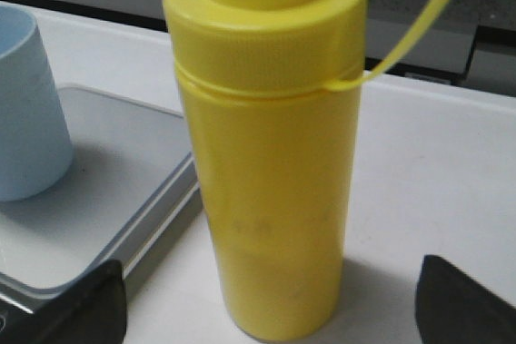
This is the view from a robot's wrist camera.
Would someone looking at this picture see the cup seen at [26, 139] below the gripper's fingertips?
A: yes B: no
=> B
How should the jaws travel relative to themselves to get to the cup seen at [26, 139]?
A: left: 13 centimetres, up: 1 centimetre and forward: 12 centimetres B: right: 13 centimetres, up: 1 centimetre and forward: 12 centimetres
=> A
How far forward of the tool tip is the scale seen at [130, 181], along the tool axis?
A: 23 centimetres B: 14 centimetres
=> B
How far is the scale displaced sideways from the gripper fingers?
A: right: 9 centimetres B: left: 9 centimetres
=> B
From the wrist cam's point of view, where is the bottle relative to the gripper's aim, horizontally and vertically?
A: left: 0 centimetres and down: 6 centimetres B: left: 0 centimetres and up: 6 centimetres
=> B
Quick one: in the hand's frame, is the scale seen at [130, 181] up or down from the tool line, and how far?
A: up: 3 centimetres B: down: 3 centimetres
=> B
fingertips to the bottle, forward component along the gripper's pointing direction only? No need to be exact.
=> 2 centimetres
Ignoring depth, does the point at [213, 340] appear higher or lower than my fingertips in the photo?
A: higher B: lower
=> B
